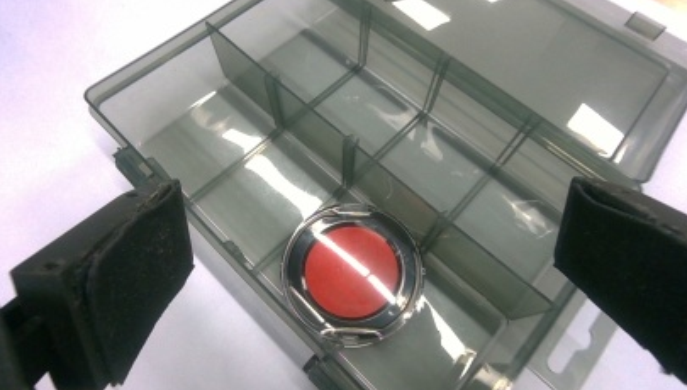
What distance separates the point at 631,287 from the camera? A rough figure will do.
Roughly 7 cm

Depth of the point at 379,263 from the viewer? A rough figure will do.
Roughly 16 cm

Does the point at 659,160 or the point at 109,44 sit farther from the camera?
The point at 109,44

Estimate how far from the lens the point at 16,131 is. A rough figure will do.
Roughly 20 cm

From where this photo was taken, how far away is the point at 229,177? A rough figure will do.
Roughly 19 cm

Distance between the point at 16,131 and the point at 631,287 please
A rough figure will do.
Roughly 27 cm

